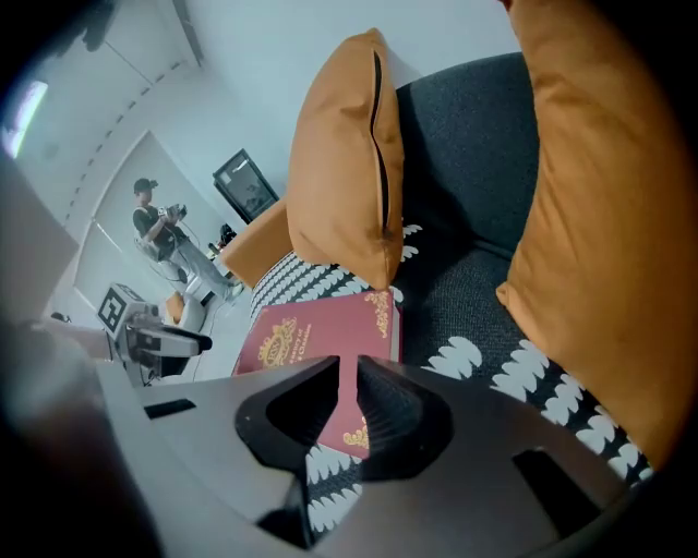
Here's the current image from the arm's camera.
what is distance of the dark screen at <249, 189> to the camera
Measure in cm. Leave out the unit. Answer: 130.7
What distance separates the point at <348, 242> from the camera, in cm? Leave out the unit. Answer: 20.6
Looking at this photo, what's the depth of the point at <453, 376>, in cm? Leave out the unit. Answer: 14.9
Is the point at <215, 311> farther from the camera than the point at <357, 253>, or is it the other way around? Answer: point at <215, 311>
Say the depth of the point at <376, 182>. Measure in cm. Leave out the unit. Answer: 19.3
